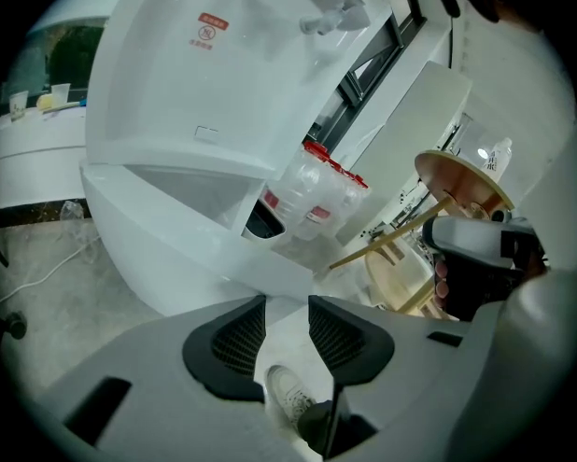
Say how far pixel (269, 343) is from pixel (374, 242). (Unit: inches) Reply in plain English. That's roughly 25.0 inches.
distance pixel (399, 175) and pixel (340, 132)
(Unit: inches) Reply in plain English. Approximately 24.4 inches.
What is the true 3D distance from pixel (292, 201) to pixel (362, 164), in inches? Reply in plain English. The distance is about 32.5 inches.
Need depth of pixel (399, 175) from the camera. (Unit: inches) Reply in plain English. Approximately 32.3 inches.
So how far away from us is pixel (362, 164) in this picture, in inches? Reply in plain English. Looks like 39.1 inches.
